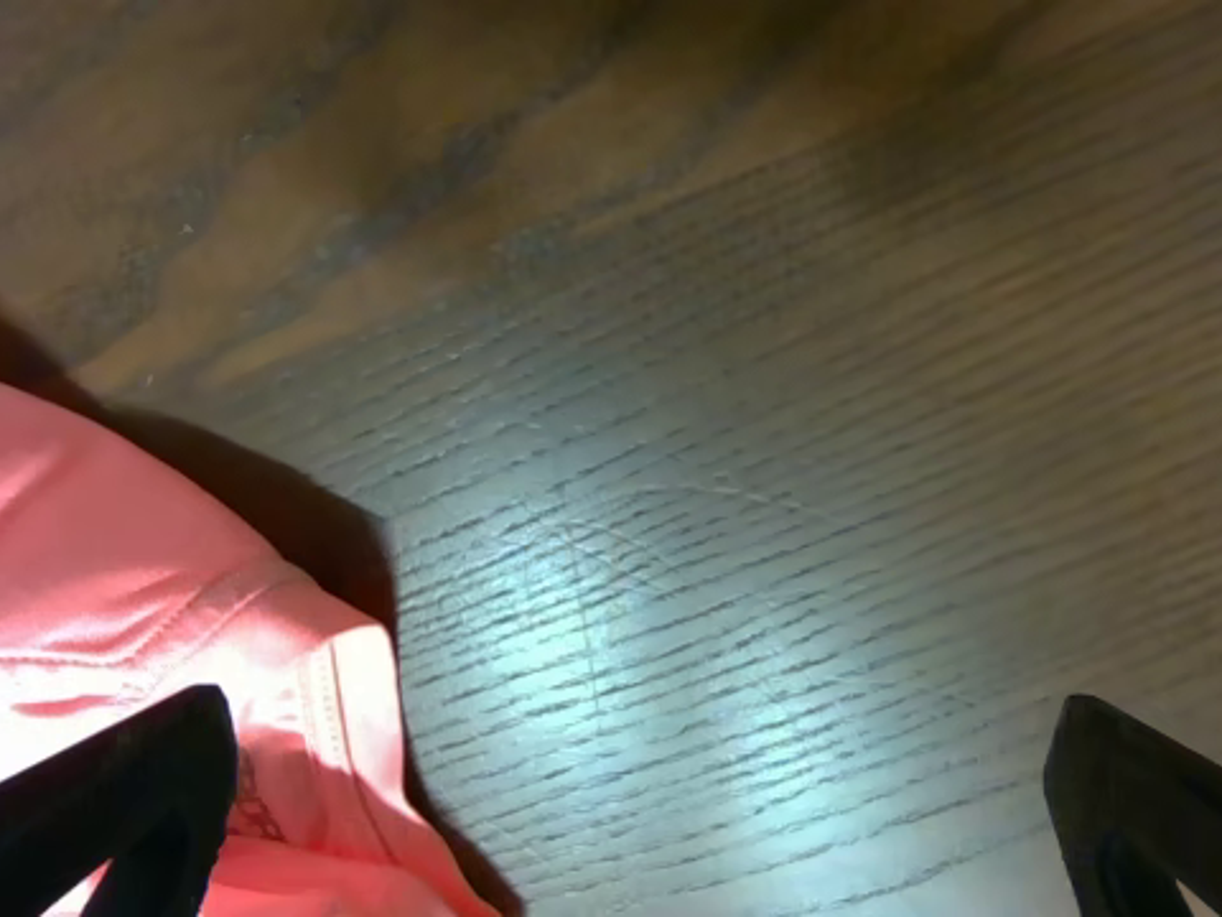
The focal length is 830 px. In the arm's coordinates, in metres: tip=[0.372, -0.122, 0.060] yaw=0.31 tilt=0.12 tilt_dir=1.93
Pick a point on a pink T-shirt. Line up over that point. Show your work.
Pink T-shirt: at (54, 587)
Where the gripper would land: (642, 523)
Gap right in the picture ≈ -0.098 m
Gap up in the picture ≈ -0.001 m
Picture right, in the arm's axes = (cos(yaw), sin(yaw)) = (cos(0.31), sin(0.31)) = (0.952, 0.305)
Picture up, in the arm's axes = (-sin(yaw), cos(yaw)) = (-0.305, 0.952)
Move = gap right × picture right + gap up × picture up = -0.098 × (0.952, 0.305) + (-0.001) × (-0.305, 0.952) = (-0.093, -0.031) m
Goal = tip + move = (0.372, -0.122) + (-0.093, -0.031) = (0.279, -0.153) m
Distance to move = √((-0.093)² + (-0.031)²) = 0.098 m
Lined up to begin with (within 0.02 m)? 0.098 ≥ 0.02, so no
